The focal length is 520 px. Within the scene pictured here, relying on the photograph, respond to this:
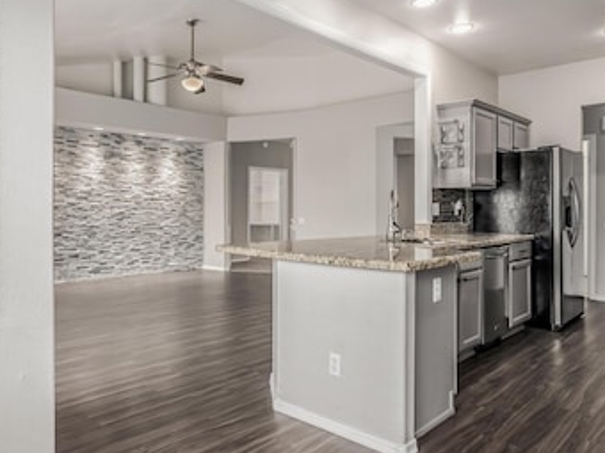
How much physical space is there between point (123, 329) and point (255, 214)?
5590 millimetres

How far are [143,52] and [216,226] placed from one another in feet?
11.3

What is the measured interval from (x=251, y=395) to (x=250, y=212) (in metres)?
7.02

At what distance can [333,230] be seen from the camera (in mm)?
8397

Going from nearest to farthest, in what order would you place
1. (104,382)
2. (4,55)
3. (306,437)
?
(4,55) < (306,437) < (104,382)

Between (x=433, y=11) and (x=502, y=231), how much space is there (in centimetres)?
234

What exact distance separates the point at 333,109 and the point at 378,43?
401 cm

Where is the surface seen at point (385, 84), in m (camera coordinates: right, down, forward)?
(1.18, -2.08, 7.76)

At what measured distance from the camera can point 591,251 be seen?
6.92m

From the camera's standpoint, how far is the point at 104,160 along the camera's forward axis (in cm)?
810

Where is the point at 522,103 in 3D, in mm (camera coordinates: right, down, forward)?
(2465, -1404, 6223)

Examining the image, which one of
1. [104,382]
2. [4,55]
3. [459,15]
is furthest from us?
[459,15]

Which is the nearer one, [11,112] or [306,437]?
[11,112]

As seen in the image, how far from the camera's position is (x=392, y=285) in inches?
102

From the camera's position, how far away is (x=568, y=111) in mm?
5933

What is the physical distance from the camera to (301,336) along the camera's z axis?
9.82 feet

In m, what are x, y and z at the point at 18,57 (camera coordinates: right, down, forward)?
(-1.13, -0.67, 1.95)

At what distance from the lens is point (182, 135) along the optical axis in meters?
8.65

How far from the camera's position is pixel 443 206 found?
5307mm

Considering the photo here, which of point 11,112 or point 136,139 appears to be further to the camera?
point 136,139

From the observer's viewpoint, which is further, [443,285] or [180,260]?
[180,260]

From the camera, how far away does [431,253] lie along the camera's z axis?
9.72ft

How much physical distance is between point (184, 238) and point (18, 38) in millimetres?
7590
